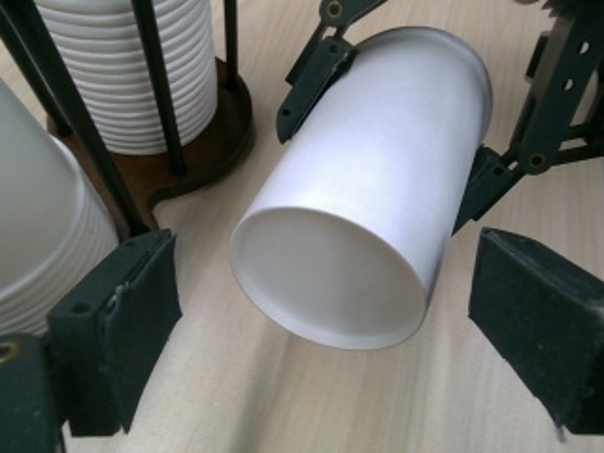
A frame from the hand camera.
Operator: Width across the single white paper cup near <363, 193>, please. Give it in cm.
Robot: 5 cm
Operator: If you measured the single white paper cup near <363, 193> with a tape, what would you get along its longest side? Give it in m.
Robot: 0.11 m
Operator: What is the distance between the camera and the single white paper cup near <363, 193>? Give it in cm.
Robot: 9 cm
